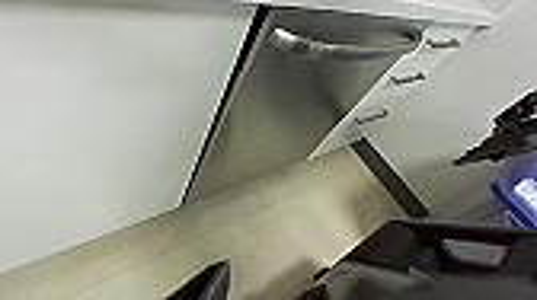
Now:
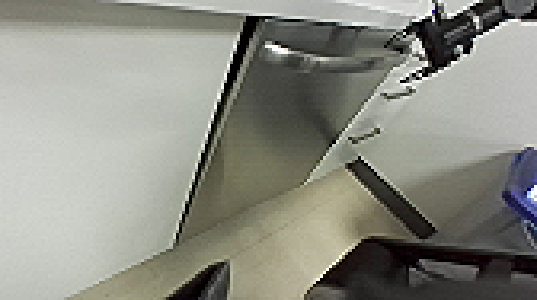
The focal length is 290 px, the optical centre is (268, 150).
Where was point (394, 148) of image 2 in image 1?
[399, 131]
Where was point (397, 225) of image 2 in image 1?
[394, 205]
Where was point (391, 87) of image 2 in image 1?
[401, 72]
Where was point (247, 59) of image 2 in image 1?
[260, 38]
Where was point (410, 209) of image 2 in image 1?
[407, 191]
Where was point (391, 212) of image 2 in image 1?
[389, 192]
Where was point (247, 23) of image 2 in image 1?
[260, 10]
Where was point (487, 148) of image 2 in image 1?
hidden
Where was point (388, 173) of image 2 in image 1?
[389, 155]
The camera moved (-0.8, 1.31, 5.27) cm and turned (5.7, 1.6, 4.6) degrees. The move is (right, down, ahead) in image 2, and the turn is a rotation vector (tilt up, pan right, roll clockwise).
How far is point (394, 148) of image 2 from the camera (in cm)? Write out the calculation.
Match in image 1: (399, 131)
Lens distortion: small
Corrected for the turn = (399, 131) rotated by (-5.7, -1.6, -4.6) degrees = (388, 150)
Parallax in x = 388 - 394 = -6 px, too small to triangulate
Depth ~ 143.7 cm
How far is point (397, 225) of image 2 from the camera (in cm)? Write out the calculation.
Match in image 1: (394, 205)
Lens distortion: small
Corrected for the turn = (394, 205) rotated by (-5.7, -1.6, -4.6) degrees = (392, 224)
Parallax in x = 392 - 397 = -5 px, too small to triangulate
Depth ~ 148.2 cm
